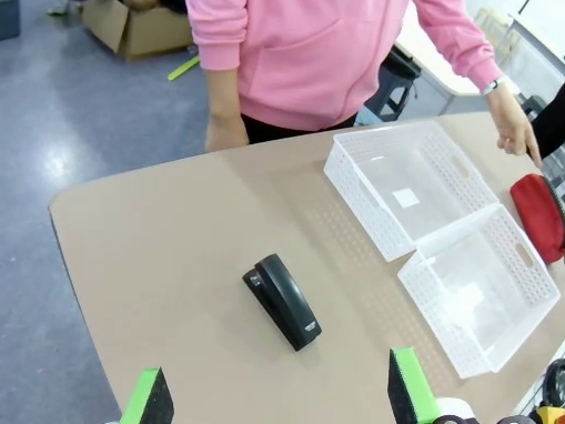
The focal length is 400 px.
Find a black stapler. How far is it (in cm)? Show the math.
Location: (270, 281)
Opposite edges: (257, 263), (312, 339)
Size in pixels = sqrt((312 - 257)**2 + (339 - 263)**2) = 94 px
Actual size ~ 11.2 cm
Depth = focal length * actual size / size in pixels = 400 * 11.2 / 94 = 47.7 cm
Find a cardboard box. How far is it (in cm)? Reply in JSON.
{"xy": [131, 32], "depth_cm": 189.1}
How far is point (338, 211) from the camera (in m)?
0.62
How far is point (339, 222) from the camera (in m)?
0.61
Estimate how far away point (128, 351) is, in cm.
43.5
